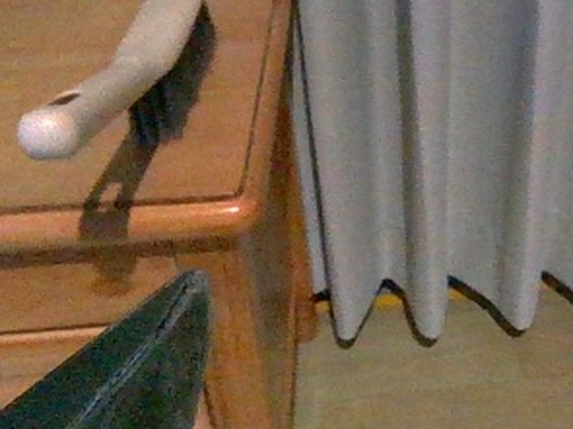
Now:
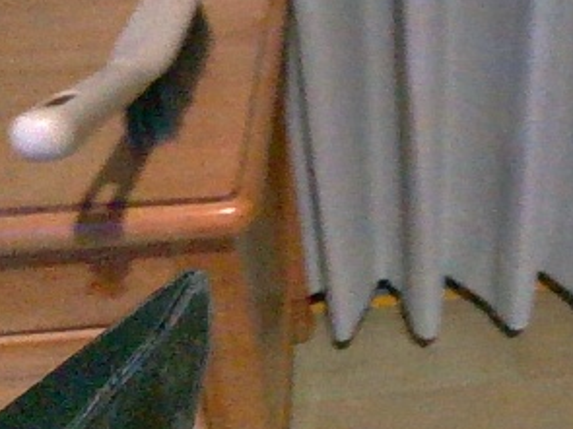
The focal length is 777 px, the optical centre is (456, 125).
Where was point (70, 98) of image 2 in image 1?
moved
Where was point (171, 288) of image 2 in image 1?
on the gripper
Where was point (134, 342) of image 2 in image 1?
on the gripper
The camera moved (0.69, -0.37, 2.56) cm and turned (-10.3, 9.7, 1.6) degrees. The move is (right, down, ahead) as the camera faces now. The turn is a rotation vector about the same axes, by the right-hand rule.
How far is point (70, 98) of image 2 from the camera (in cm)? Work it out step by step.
In image 1: it moved, so can't triangulate
Estimated depth ≈ 40.0 cm
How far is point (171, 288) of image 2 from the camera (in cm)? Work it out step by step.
In image 1: it moves with the camera, so can't triangulate
Estimated depth ≈ 9.5 cm
